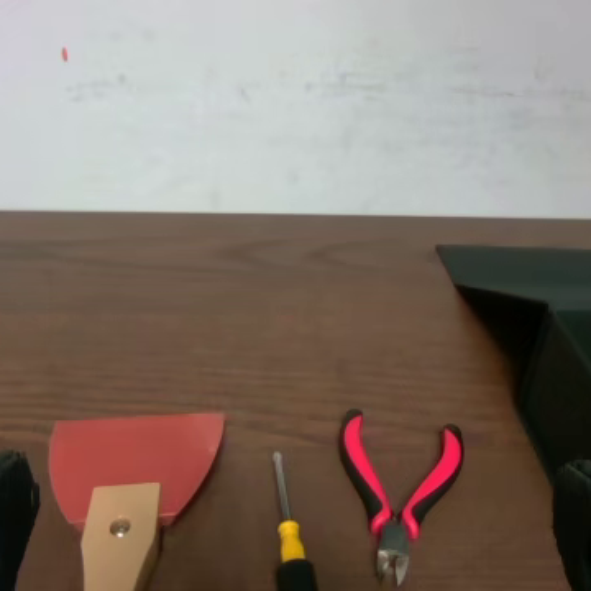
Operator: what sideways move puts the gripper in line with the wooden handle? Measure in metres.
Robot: 0.085 meters to the left
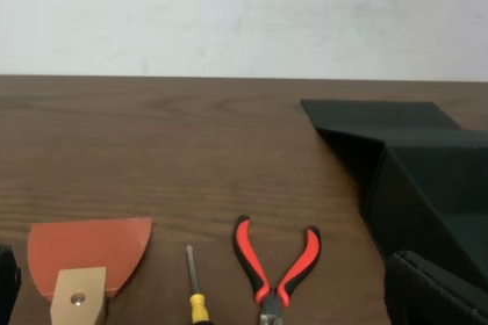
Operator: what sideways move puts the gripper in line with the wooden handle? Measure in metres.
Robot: 0.086 meters to the left
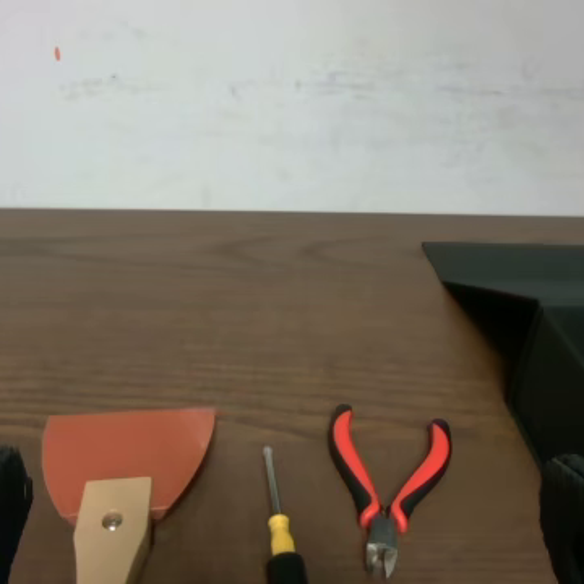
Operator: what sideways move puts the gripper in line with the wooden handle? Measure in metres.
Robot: 0.086 meters to the left
